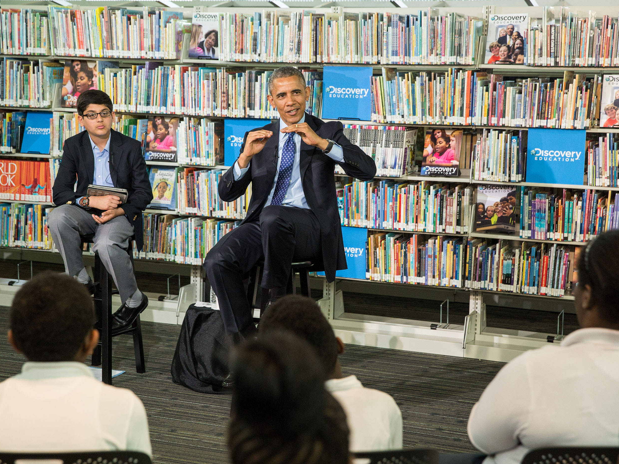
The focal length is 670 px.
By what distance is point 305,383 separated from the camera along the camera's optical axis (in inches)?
35.3

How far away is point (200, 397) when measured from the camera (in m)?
3.46

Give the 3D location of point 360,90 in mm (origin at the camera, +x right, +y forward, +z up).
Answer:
(321, 4201, 883)

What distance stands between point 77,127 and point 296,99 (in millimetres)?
2119

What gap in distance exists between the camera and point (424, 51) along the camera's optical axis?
13.3 feet

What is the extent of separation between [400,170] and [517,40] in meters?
1.01

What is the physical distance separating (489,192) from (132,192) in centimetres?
214

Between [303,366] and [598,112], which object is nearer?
[303,366]

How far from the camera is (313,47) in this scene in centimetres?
428

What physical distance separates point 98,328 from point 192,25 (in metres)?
2.16

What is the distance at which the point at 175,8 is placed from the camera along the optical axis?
482 centimetres

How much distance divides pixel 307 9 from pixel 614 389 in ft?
11.9

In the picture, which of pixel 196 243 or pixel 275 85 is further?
pixel 196 243

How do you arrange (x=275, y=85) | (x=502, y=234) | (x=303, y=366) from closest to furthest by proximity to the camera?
(x=303, y=366)
(x=275, y=85)
(x=502, y=234)

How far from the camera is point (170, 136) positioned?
15.4ft

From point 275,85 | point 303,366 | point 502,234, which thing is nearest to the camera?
point 303,366

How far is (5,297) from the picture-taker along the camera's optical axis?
5.01 metres

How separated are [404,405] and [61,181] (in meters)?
2.27

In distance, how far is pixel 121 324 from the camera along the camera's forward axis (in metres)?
3.62

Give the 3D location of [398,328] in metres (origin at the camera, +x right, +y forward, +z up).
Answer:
(0.58, 4.33, -0.62)

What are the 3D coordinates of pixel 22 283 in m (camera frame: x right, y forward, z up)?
(-2.17, 5.08, -0.39)

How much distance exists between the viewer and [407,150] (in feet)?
13.8

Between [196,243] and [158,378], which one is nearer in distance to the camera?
[158,378]
